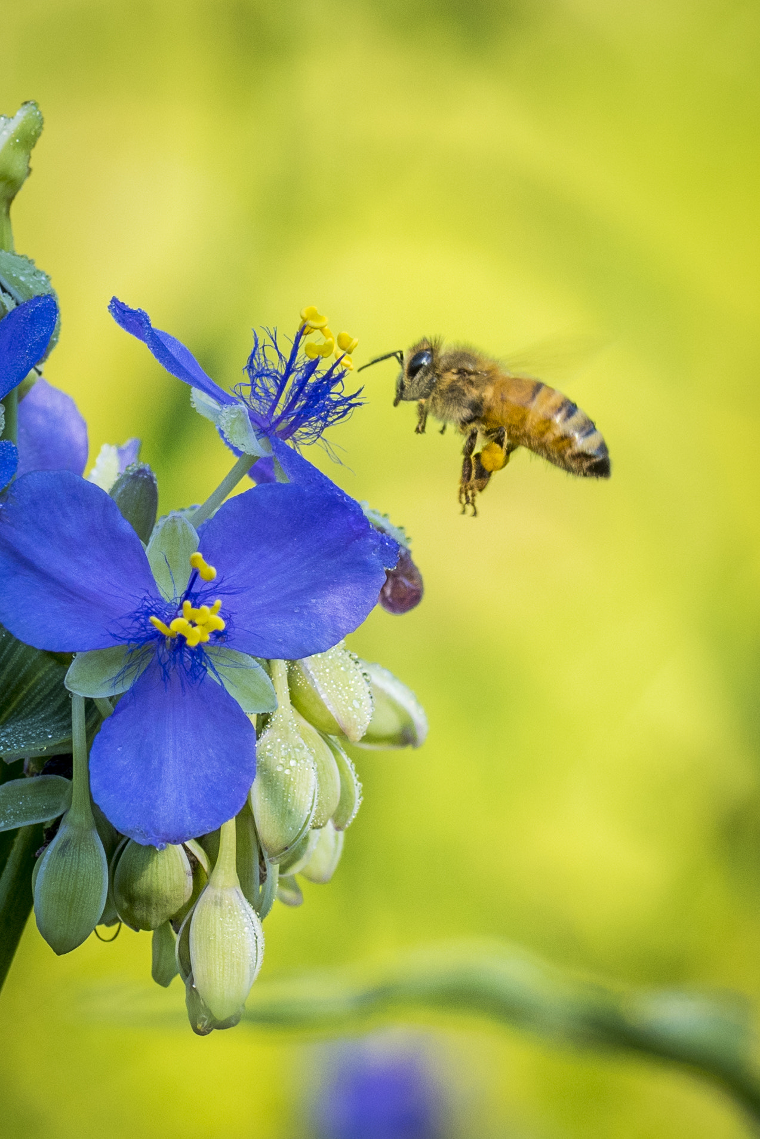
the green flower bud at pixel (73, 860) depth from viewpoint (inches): 3
